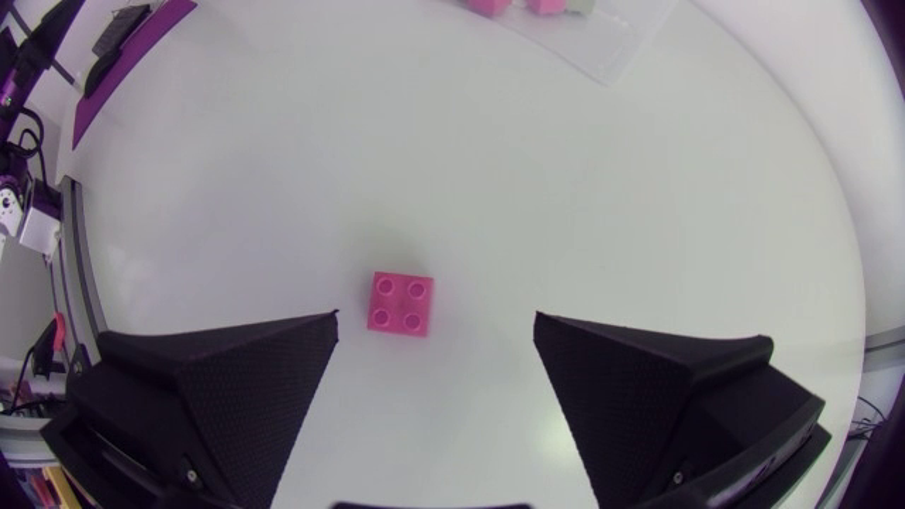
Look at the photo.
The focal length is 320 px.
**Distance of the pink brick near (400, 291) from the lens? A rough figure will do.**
Approximately 16 cm

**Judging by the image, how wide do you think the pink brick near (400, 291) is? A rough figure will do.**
Approximately 3 cm

